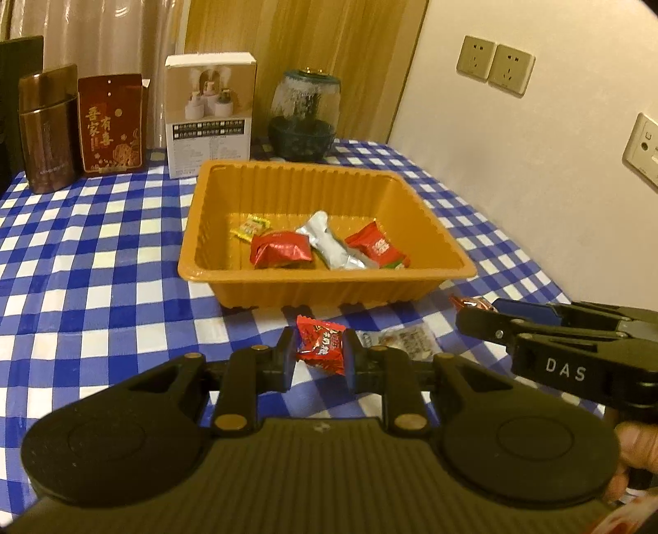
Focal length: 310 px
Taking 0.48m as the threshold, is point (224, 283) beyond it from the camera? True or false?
false
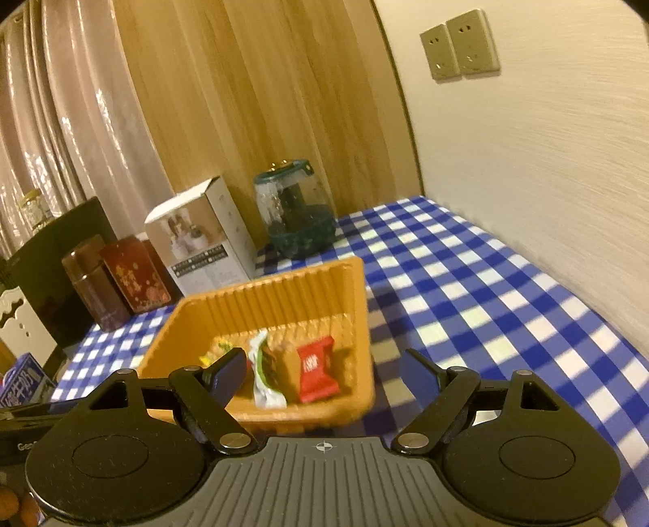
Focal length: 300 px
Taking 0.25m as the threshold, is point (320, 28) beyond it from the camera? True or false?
true
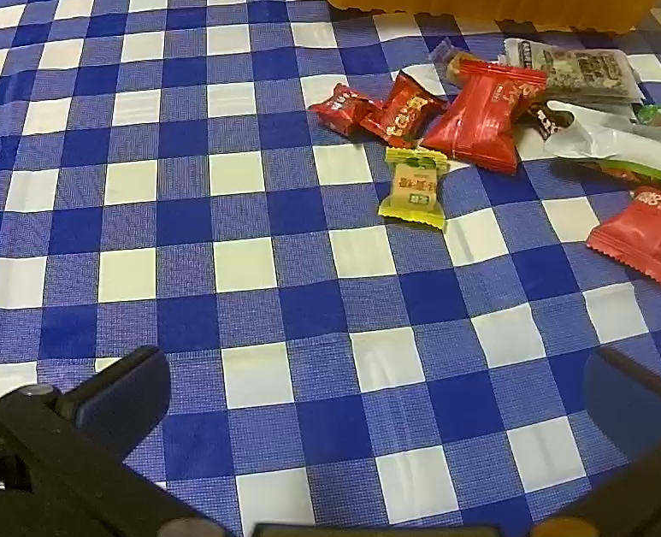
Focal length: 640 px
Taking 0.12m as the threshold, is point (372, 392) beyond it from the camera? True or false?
true
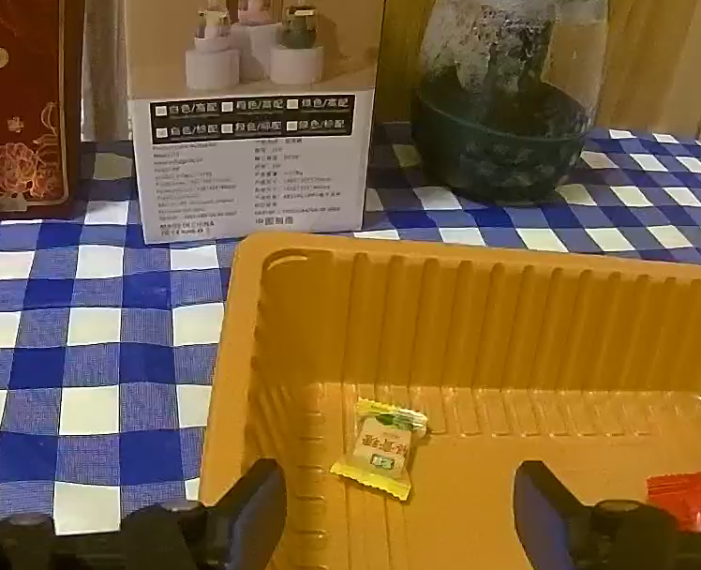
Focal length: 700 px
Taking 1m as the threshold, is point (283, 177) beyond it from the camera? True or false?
false
